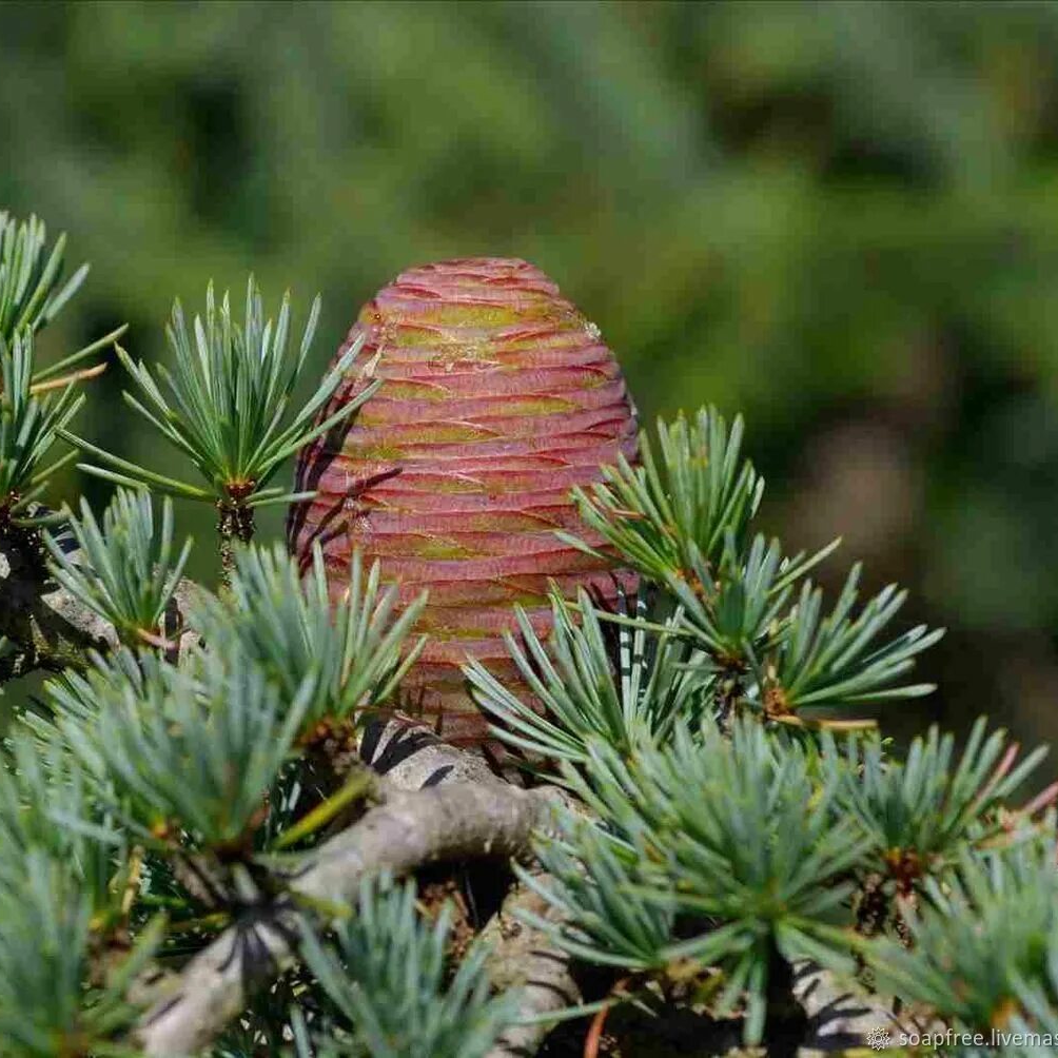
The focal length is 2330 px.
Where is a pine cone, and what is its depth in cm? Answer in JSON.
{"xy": [468, 462], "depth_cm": 37.4}
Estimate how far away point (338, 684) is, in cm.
32.1
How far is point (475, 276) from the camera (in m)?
0.39
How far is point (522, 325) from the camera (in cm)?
38.2
